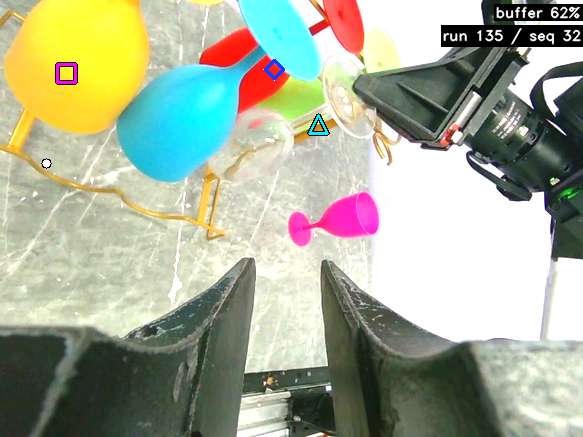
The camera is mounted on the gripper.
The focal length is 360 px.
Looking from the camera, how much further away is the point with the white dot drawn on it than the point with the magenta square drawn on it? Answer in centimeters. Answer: ~19.0 centimeters
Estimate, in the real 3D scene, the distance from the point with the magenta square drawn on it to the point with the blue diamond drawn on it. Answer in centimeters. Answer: ~20.3 centimeters
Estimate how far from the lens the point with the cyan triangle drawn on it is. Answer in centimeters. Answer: ~41.2 centimeters
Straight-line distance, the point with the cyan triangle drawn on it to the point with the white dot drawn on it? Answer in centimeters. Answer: ~32.7 centimeters
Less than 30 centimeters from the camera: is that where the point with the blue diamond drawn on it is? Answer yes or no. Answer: no
